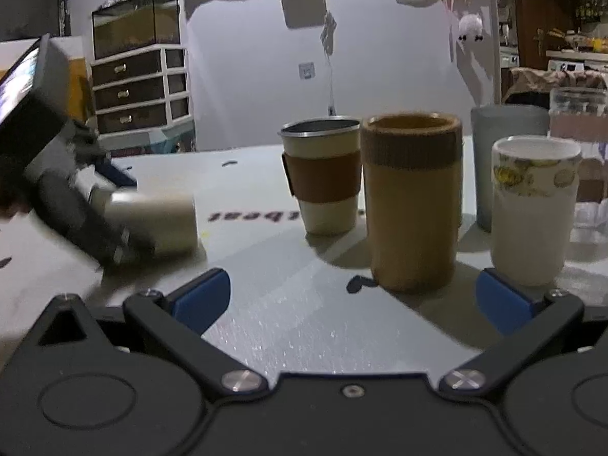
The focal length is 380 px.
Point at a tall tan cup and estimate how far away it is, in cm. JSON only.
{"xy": [412, 152], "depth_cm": 23.0}
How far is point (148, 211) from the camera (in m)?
0.283
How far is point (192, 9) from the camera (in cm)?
122.2
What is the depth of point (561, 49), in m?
2.806
